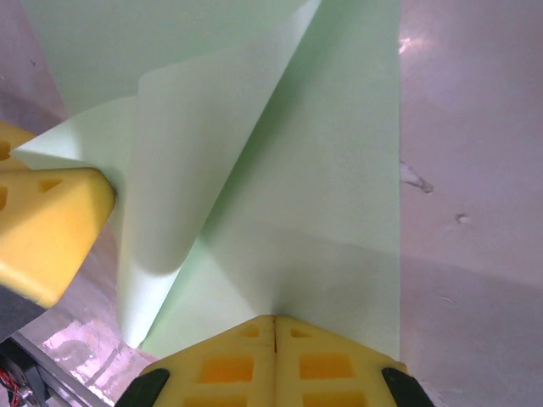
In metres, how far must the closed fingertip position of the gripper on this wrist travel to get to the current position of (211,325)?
0.026

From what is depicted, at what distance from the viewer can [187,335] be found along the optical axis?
120 mm

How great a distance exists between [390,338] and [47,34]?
123 millimetres

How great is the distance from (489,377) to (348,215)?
0.042 m

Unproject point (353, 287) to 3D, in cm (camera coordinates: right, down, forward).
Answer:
(1.8, 1.8, 7.4)

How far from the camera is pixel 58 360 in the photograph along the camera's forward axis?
241 mm

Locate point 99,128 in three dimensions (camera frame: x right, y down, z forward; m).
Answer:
(-0.046, -0.021, 0.089)

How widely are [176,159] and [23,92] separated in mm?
80

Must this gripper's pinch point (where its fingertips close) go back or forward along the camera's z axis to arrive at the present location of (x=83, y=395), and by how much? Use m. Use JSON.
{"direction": "forward", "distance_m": 0.147}

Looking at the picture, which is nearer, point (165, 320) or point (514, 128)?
point (514, 128)

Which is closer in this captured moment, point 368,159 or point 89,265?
point 368,159

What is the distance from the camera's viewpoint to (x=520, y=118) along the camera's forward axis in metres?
0.047

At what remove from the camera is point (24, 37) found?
0.338 ft

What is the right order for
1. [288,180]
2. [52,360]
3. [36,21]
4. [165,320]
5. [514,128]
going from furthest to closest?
1. [52,360]
2. [165,320]
3. [36,21]
4. [288,180]
5. [514,128]

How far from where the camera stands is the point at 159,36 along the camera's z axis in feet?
0.245

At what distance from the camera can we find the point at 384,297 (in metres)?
0.071

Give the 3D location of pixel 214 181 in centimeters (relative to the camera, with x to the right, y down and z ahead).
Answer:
(-1.4, -0.6, 8.0)

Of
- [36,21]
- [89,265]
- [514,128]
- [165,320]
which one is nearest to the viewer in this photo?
[514,128]

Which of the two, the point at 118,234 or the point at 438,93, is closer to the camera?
the point at 438,93

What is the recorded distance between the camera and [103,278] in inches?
5.61

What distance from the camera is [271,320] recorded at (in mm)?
86

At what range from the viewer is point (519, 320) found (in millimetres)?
58

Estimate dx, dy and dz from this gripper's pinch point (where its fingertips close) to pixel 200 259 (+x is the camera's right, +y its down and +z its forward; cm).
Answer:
(-2.1, -2.0, 0.5)

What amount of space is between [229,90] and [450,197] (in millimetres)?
47

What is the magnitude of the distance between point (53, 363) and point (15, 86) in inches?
8.86

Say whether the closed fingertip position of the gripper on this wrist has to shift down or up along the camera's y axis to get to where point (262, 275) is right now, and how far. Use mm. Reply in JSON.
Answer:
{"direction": "up", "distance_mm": 17}
